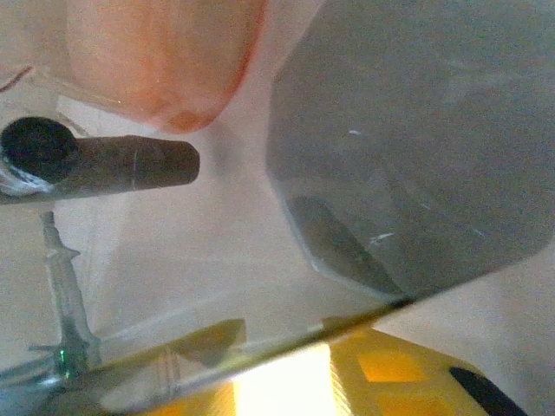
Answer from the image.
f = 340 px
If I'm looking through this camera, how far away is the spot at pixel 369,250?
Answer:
9.3 centimeters
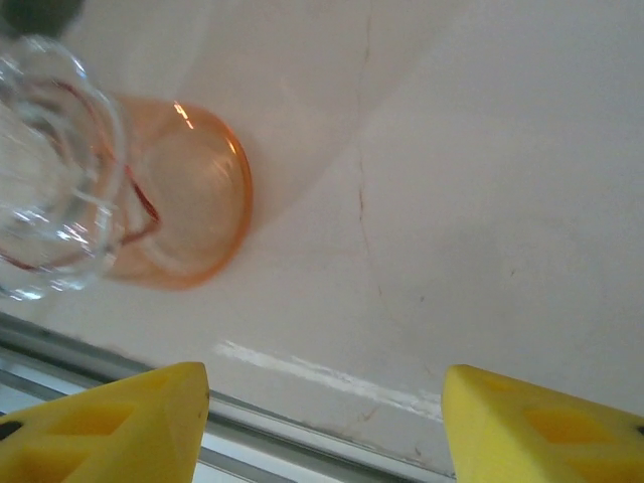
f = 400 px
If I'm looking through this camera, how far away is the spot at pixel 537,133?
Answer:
17.2 centimeters
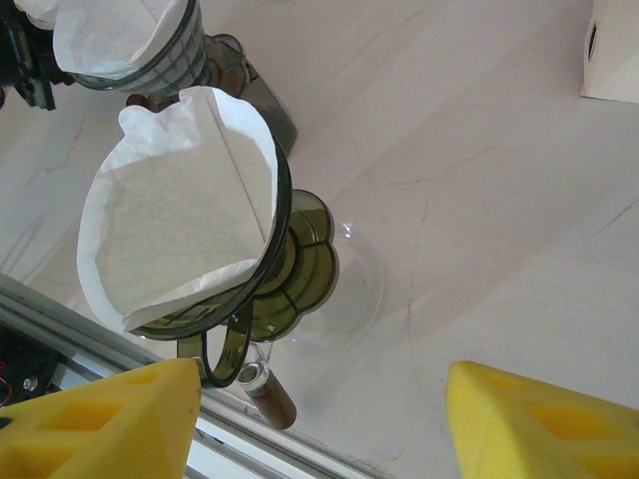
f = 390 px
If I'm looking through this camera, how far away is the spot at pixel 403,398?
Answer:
28.9 centimeters
